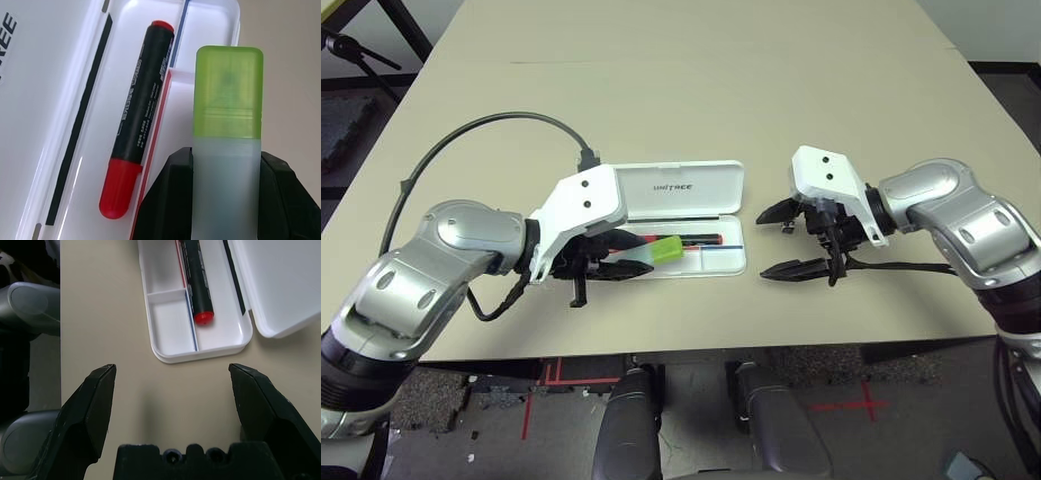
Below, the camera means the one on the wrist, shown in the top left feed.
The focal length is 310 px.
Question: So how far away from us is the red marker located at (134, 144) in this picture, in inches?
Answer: 6.7

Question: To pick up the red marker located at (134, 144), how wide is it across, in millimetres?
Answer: 16

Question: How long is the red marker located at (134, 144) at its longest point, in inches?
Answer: 4.8

